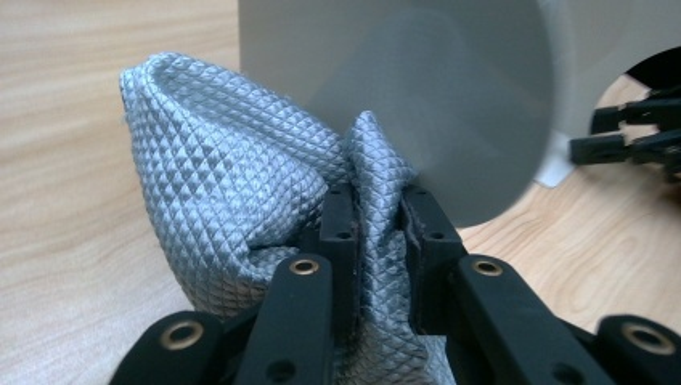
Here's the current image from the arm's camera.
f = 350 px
nearer item, pixel <185, 95> vs pixel <646, 262>	pixel <185, 95>
pixel <617, 276> to pixel <103, 243> dist	329 mm
estimated 3D distance, pixel <646, 262> to pixel <185, 95>	326 mm
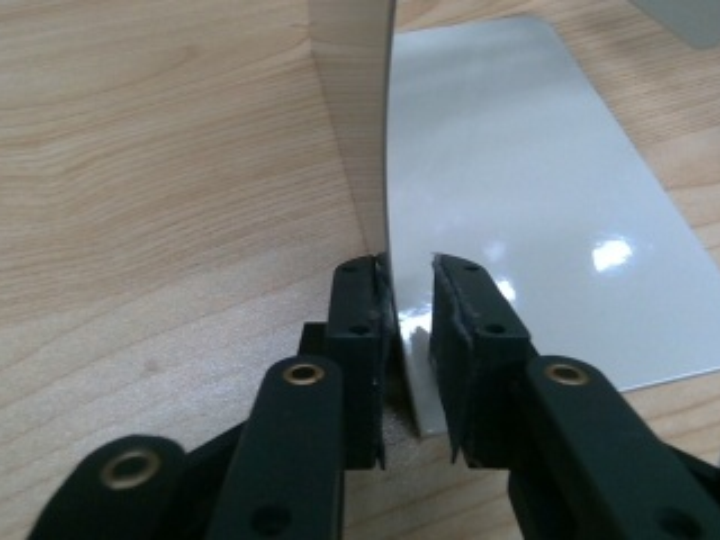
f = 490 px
nearer item, pixel <163, 275> vs pixel <7, 39>	pixel <163, 275>
pixel <10, 352> to pixel <505, 327> dist	109 mm
estimated 3D distance, pixel <7, 39> to pixel <163, 275>	125 mm
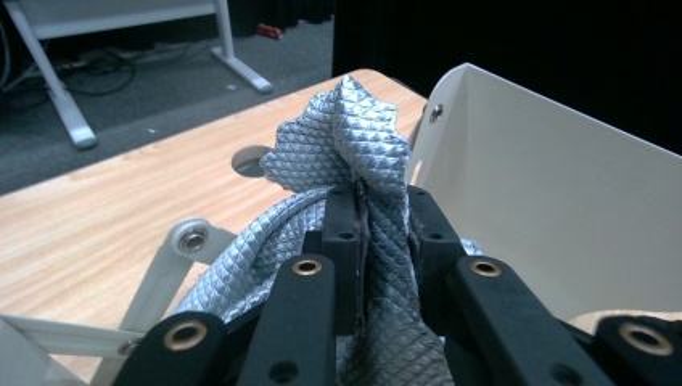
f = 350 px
nearer item, pixel <121, 258> vs pixel <216, 348>	pixel <216, 348>
pixel <219, 200> to pixel <388, 365> dist	263 mm
estimated 3D distance, pixel <121, 258> to pixel <287, 49>	1850 mm
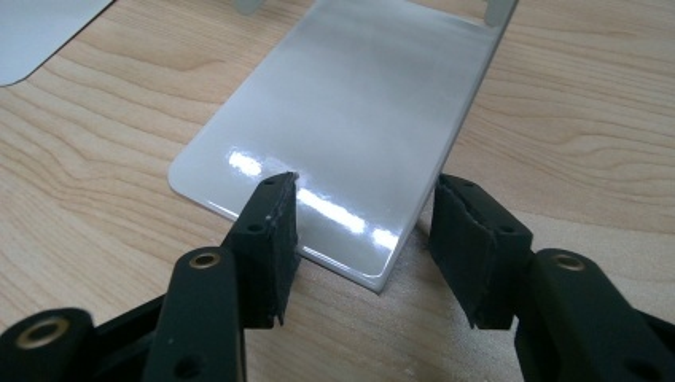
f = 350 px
nearer item, pixel <255, 252> vs pixel <379, 161>	pixel <255, 252>
pixel <379, 161> to pixel <124, 346> dist	91 mm
estimated 3D distance, pixel <206, 144> to pixel <255, 252>	77 mm
